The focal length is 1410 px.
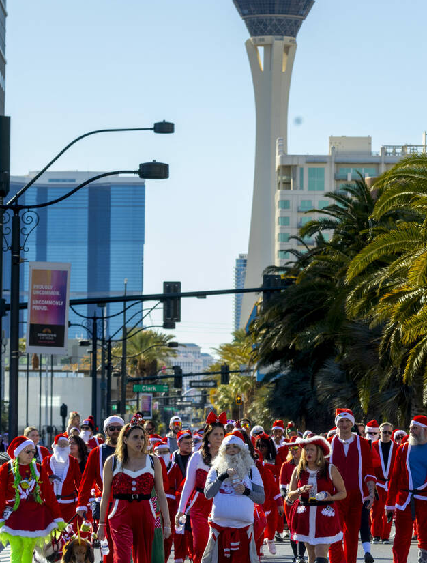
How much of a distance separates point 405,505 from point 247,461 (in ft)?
11.3

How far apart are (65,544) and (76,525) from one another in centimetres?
24

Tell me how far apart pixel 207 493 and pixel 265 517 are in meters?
7.16

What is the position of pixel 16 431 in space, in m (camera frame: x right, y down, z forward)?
(-3.94, 3.00, 28.39)

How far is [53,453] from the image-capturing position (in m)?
17.2

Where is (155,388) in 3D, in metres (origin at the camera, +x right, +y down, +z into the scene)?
(-2.99, 5.50, 72.59)

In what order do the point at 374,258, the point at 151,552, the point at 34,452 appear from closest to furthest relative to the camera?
the point at 151,552 → the point at 34,452 → the point at 374,258

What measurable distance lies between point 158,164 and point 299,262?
22.1m

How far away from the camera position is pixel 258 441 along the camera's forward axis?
71.2 feet

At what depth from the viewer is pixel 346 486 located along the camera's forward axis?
16317mm

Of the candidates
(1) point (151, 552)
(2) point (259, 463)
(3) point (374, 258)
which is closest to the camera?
(1) point (151, 552)

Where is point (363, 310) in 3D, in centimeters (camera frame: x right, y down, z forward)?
(410, 78, 3834)

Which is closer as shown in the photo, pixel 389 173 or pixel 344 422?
pixel 344 422

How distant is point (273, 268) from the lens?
155 feet

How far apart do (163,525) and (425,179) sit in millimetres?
21450

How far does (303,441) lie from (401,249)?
1923 cm

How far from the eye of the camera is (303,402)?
52.6 metres

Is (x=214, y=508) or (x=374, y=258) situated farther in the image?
(x=374, y=258)

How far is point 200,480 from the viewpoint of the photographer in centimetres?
1486

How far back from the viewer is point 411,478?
15470 millimetres

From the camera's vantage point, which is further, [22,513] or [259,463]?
[259,463]

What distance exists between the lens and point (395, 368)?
3765 centimetres

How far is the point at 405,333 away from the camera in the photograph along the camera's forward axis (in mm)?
30549
